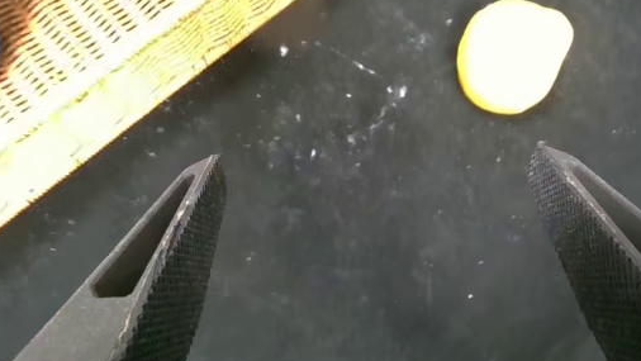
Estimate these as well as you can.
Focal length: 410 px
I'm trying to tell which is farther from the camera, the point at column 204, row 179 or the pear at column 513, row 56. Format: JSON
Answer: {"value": "pear at column 513, row 56"}
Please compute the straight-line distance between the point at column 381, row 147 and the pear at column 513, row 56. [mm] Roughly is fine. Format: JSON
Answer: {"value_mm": 103}
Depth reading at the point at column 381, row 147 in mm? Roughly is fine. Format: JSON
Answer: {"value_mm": 285}
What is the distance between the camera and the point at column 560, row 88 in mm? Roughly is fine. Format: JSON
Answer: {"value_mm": 295}
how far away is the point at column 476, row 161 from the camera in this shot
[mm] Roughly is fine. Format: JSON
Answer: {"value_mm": 284}
